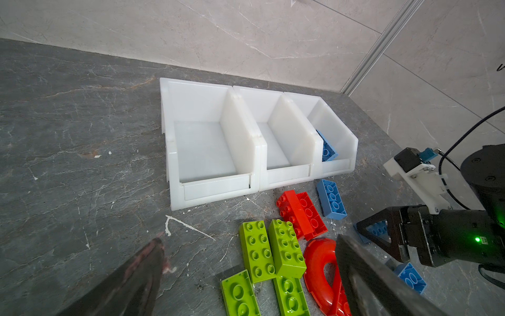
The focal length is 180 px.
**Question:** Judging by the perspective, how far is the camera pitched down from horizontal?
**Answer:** 45°

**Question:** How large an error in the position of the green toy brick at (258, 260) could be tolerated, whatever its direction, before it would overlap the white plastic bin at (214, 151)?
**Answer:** 1.3 in

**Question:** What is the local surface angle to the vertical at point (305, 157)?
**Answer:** 1°

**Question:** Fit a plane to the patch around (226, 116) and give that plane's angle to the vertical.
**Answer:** 2°

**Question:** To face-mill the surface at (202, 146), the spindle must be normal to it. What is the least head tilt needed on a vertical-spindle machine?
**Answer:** 3°

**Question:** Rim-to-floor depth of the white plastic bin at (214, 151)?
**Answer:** 3.0 in

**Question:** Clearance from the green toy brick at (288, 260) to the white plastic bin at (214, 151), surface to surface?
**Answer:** 1.7 in

